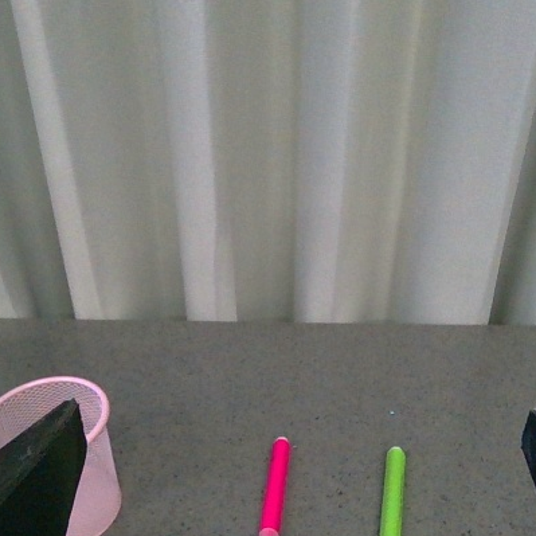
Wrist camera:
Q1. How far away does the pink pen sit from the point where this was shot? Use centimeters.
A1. 40.8 cm

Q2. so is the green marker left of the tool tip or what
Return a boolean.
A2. false

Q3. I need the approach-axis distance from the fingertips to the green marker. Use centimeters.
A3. 24.4 cm

